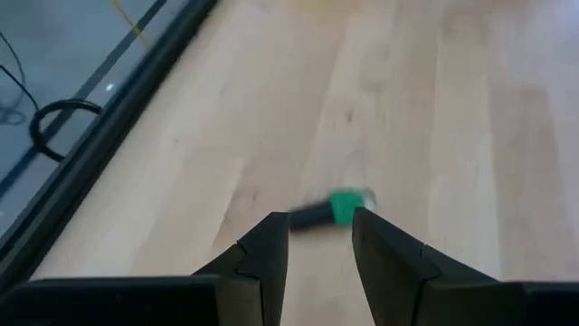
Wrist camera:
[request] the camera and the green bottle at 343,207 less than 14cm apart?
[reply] no
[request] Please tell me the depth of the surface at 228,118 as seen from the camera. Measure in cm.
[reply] 25.9
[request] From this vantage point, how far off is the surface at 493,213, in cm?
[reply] 20.5
